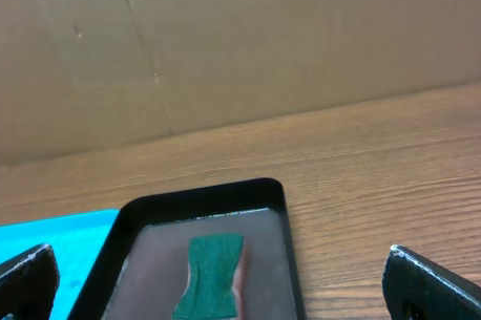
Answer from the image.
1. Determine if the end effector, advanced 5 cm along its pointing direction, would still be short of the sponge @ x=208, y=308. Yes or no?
Yes.
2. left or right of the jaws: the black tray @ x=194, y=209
Left.
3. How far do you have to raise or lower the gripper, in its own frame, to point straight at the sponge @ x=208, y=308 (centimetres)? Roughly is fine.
16 cm down.
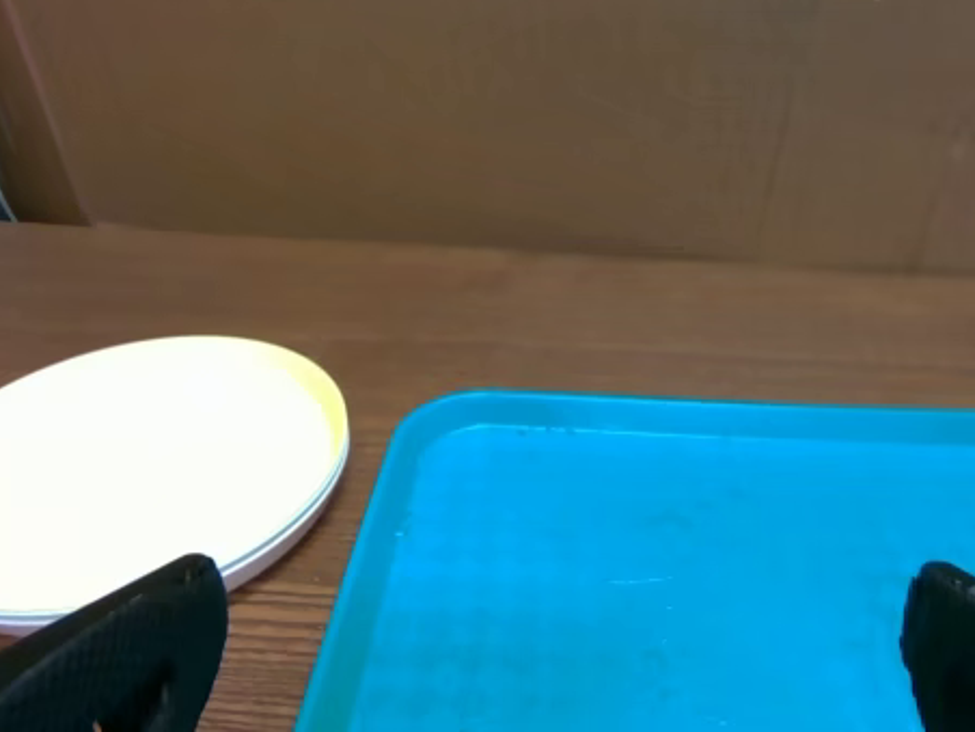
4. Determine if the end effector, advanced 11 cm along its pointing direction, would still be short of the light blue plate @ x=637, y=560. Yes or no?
Yes.
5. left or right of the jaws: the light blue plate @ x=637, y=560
Right.
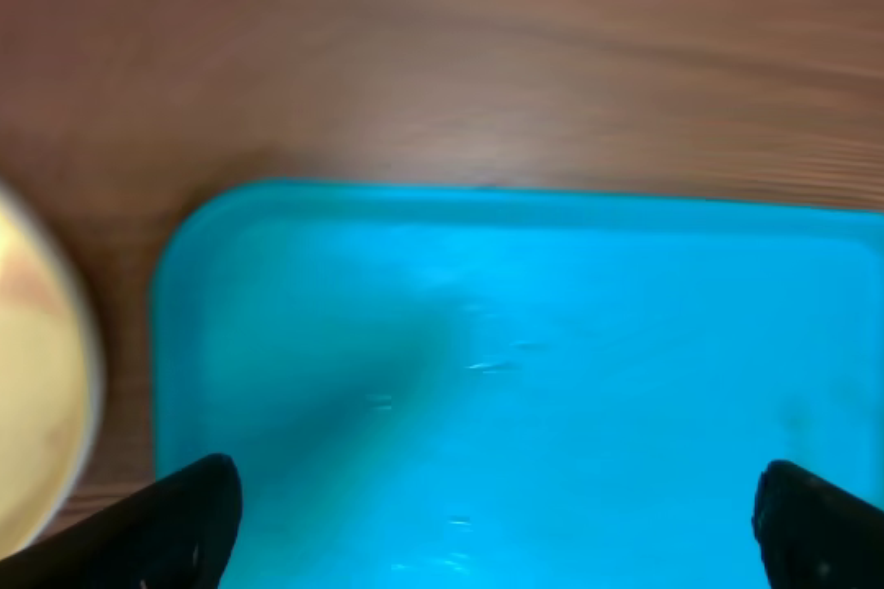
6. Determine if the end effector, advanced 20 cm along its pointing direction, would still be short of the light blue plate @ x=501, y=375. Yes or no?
No.
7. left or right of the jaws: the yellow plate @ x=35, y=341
Left.
